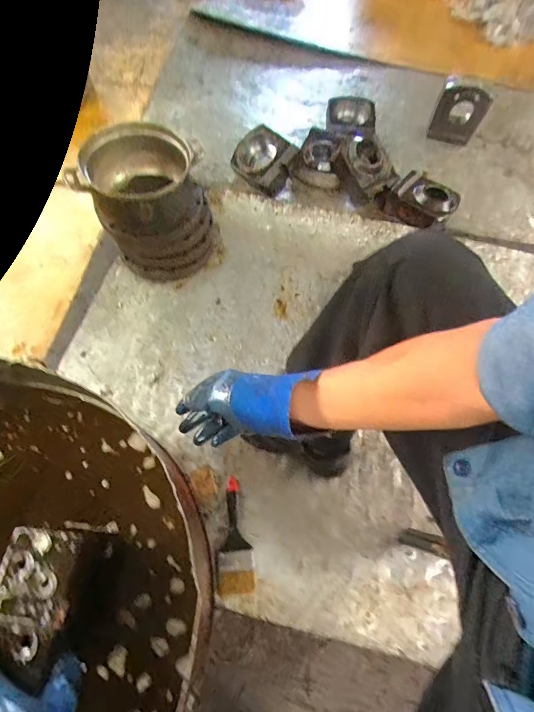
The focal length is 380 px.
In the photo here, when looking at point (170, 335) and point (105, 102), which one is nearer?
point (170, 335)

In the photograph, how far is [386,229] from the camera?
3.755ft

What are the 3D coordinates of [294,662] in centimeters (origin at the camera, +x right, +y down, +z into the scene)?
(5.0, 54.8, 68.7)

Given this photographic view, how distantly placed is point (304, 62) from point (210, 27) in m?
0.471

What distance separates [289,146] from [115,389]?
96.8 cm

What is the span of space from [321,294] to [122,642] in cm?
87.7

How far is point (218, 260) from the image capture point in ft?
3.646

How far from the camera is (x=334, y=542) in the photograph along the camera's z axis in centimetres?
77.8

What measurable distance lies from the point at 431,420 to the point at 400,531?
0.531 m

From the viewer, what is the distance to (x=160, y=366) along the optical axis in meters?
0.930

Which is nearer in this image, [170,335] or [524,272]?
[170,335]

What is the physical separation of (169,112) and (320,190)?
644mm

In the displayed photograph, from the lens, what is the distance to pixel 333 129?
59.64 inches

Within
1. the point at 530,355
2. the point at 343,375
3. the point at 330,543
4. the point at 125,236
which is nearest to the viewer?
the point at 530,355

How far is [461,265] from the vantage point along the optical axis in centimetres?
45.2

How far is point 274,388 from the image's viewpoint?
1.387ft

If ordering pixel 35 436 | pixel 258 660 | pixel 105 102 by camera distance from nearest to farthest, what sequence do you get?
pixel 35 436
pixel 258 660
pixel 105 102

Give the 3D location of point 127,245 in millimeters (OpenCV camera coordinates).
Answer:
(-346, -274, 947)

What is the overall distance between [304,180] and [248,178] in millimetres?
188

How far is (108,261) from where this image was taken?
1.073m

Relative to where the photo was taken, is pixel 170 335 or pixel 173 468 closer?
pixel 173 468

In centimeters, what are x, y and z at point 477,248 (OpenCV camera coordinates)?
(62.5, -32.0, 113.9)

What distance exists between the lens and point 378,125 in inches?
62.43
